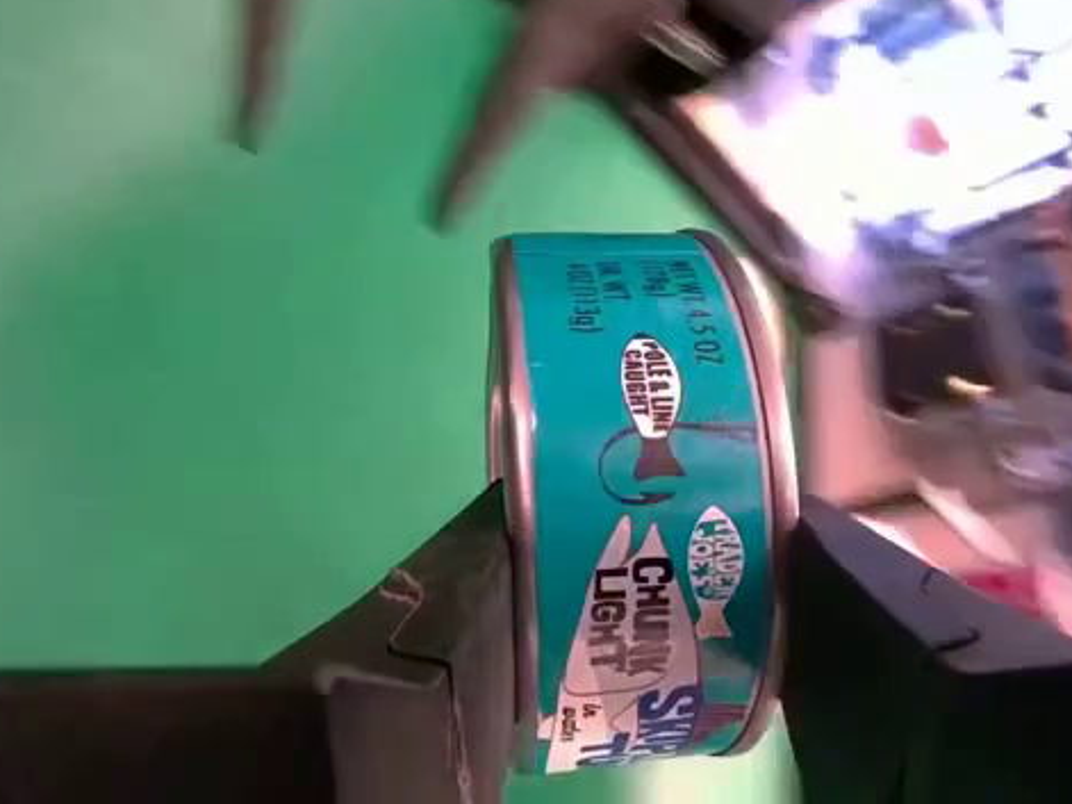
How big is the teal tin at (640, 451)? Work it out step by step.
Real size ~ 7.0 cm
Edge pixels: (619, 236), (671, 755)
Size in pixels = sqrt((671 - 619)**2 + (755 - 236)**2) = 522 px
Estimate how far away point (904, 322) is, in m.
3.416
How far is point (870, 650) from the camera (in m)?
0.068
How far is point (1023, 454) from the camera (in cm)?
321.5
